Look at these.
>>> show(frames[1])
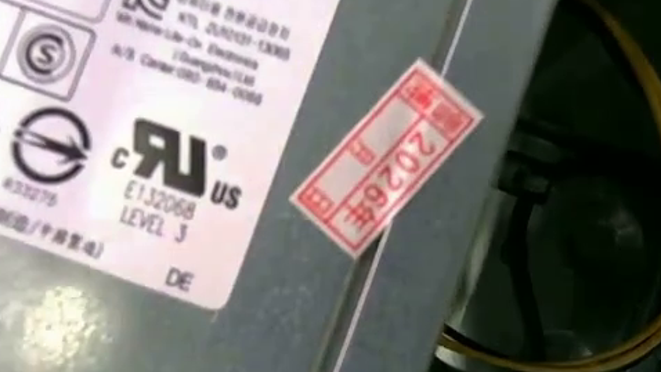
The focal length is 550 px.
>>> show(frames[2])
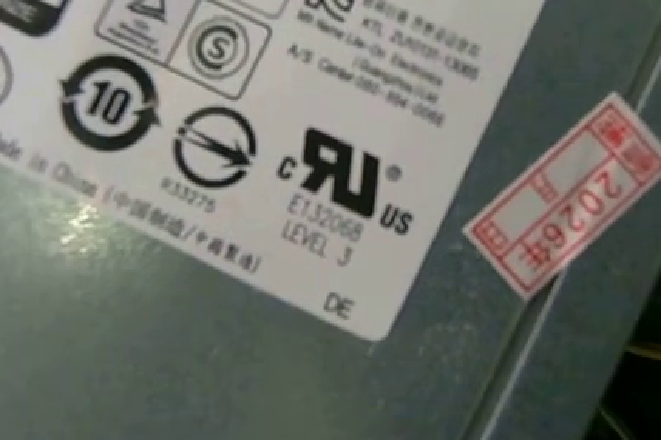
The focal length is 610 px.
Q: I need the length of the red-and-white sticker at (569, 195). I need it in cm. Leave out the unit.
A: 1.5
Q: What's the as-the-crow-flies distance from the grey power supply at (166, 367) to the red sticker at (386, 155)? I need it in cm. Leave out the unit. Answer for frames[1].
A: 2.3
